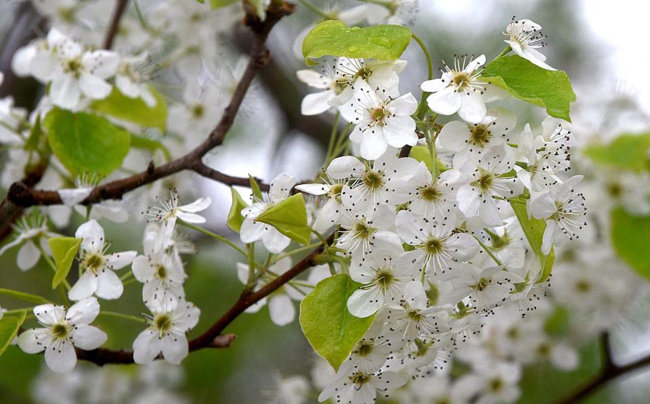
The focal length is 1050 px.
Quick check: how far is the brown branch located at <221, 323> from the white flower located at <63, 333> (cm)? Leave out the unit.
4.3
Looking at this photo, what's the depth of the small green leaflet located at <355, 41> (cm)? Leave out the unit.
27.5
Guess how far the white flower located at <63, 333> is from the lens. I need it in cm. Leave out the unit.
29.1
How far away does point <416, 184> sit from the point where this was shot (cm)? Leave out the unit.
26.4
